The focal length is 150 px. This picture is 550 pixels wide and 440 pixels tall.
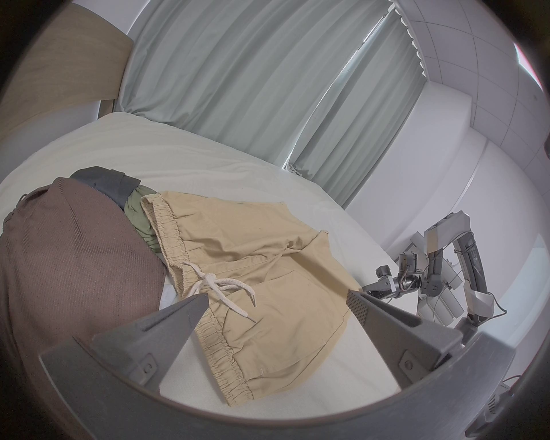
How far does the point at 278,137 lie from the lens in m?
1.175

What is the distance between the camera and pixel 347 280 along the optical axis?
1.120 feet

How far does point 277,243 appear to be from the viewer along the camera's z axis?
0.962ft

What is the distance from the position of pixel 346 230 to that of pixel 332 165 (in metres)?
1.085

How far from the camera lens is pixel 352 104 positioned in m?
1.112

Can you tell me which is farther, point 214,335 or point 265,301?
point 265,301

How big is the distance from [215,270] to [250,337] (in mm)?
106

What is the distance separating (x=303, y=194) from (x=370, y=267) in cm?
59.8

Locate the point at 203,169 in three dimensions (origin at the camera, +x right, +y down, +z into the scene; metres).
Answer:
(-0.254, -0.180, 0.483)

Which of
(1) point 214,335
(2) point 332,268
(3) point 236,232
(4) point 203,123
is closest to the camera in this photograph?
(1) point 214,335

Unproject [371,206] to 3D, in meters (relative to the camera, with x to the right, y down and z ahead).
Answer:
(1.442, -0.205, 1.976)

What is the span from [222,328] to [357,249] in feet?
2.275

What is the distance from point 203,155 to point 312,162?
3.864 feet

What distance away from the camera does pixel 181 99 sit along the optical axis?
0.686 metres

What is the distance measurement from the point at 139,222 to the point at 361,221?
95.98 inches

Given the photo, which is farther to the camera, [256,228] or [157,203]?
[256,228]

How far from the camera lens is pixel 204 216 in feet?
0.780

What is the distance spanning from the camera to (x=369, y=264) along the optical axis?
597mm

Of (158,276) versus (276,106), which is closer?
(158,276)

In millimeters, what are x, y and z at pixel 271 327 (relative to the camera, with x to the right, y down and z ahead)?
(-4, 159, 190)

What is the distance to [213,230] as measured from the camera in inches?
9.01

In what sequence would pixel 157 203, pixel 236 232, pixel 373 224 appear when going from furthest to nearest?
1. pixel 373 224
2. pixel 236 232
3. pixel 157 203

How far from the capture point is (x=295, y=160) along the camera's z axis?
1412mm
